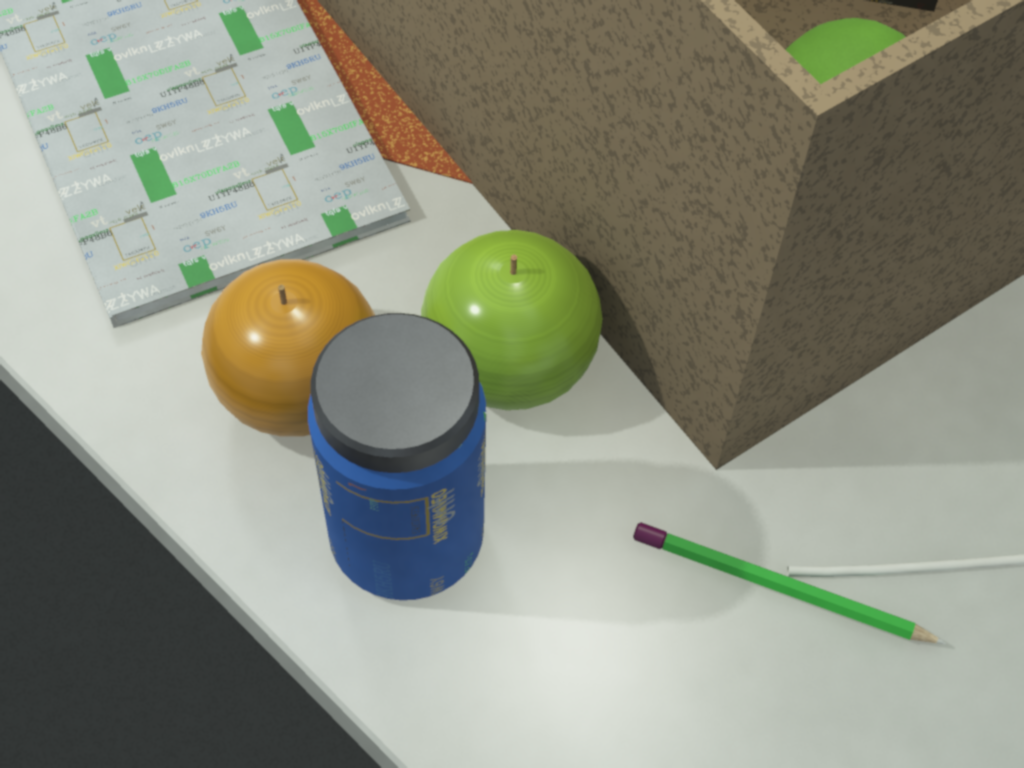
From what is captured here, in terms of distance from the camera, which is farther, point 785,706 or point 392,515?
point 785,706

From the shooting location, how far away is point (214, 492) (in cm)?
63.8

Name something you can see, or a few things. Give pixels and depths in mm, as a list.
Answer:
- pencil (782, 584): 615 mm

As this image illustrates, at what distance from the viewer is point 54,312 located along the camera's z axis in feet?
2.234

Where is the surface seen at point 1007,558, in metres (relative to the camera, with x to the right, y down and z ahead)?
(0.196, 0.069, 0.627)

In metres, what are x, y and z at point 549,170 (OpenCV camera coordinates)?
(0.015, -0.087, 0.642)

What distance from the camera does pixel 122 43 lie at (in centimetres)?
74.9

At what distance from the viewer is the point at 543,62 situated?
23.51 inches

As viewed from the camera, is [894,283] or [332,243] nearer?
[894,283]

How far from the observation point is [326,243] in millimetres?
699

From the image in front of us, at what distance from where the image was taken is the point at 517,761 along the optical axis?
0.584 meters

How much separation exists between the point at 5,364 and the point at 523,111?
243 millimetres

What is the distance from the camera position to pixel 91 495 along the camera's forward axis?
1.396 metres

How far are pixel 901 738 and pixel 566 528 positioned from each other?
15.1 centimetres

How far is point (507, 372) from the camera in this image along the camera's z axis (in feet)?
2.014

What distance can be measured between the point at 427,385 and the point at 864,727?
21.6 centimetres

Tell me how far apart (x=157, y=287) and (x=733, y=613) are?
27.8cm

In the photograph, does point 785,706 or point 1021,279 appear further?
point 1021,279
